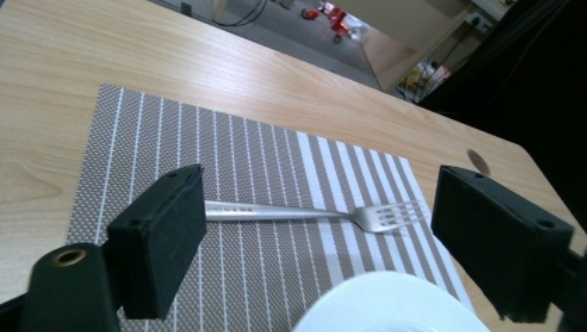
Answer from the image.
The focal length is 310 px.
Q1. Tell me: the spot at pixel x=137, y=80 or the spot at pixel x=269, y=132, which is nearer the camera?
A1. spot at pixel x=137, y=80

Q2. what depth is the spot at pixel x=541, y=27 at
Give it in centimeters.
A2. 120.8

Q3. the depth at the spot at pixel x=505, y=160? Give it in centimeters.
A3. 52.4

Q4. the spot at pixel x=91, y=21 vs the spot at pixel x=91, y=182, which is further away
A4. spot at pixel x=91, y=21

